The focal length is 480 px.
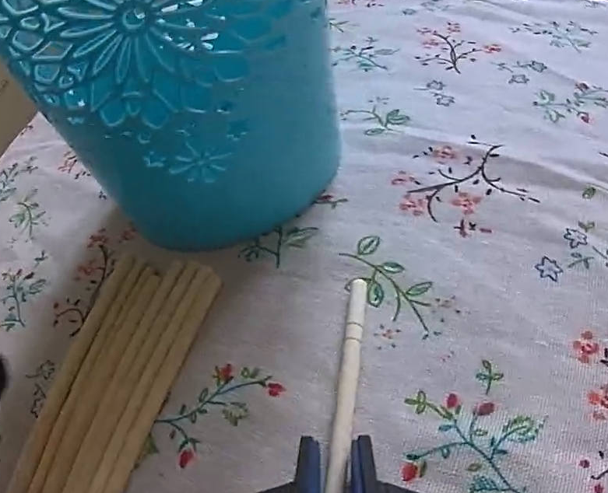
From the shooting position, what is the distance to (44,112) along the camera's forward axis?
13.6cm

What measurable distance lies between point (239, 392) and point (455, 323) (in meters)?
0.070

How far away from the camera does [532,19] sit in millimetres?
264

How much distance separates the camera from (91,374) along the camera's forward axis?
0.156 meters

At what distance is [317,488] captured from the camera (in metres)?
0.091

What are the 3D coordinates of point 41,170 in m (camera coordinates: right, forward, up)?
(-0.160, 0.261, 0.053)

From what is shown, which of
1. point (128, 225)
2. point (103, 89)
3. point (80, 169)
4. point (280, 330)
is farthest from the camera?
point (80, 169)

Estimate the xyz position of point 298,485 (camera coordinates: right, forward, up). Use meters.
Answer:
(-0.002, 0.090, -0.049)

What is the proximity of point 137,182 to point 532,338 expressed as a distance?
137 mm

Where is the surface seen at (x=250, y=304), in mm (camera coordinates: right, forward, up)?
(-18, 163, -20)

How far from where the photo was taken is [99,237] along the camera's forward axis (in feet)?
0.678

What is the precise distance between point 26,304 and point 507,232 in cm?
20.2

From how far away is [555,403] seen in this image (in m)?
0.116

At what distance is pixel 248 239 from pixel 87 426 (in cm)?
9.1

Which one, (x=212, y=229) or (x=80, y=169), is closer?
(x=212, y=229)

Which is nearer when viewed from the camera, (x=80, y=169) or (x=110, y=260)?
(x=110, y=260)

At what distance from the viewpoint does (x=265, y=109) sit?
0.145 meters

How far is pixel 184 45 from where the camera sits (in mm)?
117

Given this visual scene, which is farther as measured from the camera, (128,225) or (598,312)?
(128,225)

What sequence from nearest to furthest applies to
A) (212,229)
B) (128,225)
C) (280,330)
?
(280,330), (212,229), (128,225)

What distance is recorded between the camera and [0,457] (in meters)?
0.142

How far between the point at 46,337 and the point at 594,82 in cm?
28.9

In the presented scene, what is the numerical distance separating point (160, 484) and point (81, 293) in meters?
0.094
